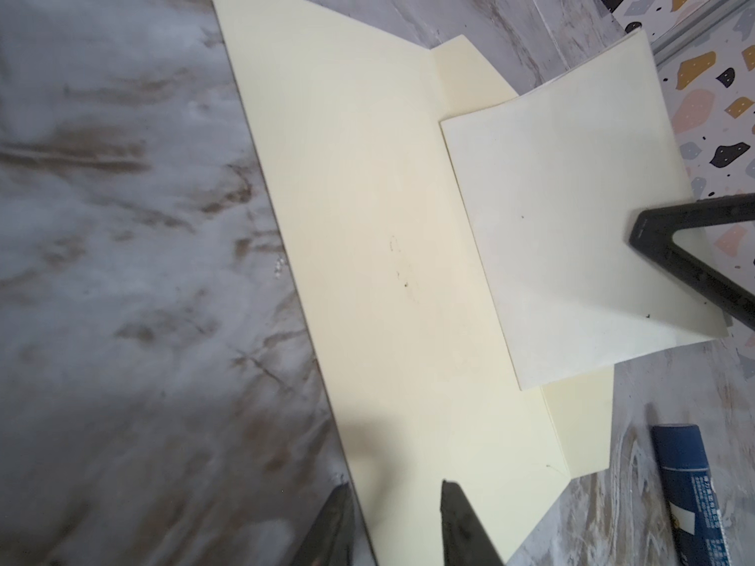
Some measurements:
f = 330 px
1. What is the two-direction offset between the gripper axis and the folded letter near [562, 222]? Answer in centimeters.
right 8.2, up 5.3
